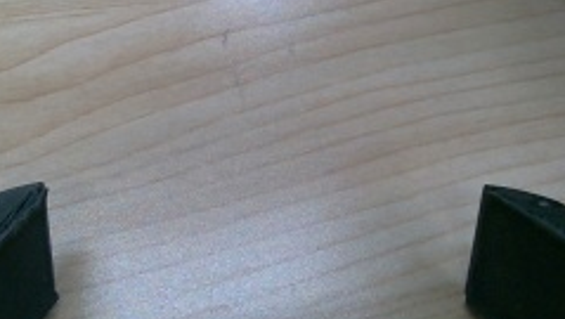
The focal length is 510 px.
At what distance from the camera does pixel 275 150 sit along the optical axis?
11.8 centimetres

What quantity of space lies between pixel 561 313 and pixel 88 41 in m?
0.115

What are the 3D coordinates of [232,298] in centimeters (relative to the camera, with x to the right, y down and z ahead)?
(-1.0, 2.7, 9.9)

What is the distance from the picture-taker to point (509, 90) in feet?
0.441

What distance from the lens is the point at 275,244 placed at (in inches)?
4.18

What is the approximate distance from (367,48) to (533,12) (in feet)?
0.159

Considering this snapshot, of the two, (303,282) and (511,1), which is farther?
(511,1)

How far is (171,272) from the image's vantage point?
0.330 feet

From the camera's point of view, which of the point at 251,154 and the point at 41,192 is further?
the point at 251,154

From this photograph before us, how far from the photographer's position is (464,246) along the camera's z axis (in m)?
0.111

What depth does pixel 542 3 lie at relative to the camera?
0.498 feet

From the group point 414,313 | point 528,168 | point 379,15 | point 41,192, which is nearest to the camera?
point 41,192

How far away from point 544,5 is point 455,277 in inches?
3.41

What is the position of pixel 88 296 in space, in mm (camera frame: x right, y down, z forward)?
(-38, 27, 96)

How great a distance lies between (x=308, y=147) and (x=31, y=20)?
0.080 m

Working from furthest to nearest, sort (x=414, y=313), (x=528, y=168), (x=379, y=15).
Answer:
(x=379, y=15) → (x=528, y=168) → (x=414, y=313)

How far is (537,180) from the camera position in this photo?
0.400ft

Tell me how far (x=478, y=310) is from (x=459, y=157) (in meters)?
0.036

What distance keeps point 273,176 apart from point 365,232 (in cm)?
2.3

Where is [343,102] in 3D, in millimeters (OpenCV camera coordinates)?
(14, -13, 127)

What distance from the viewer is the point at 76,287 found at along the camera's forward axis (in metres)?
0.096

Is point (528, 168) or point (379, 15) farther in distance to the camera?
point (379, 15)

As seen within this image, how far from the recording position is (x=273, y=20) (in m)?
0.138
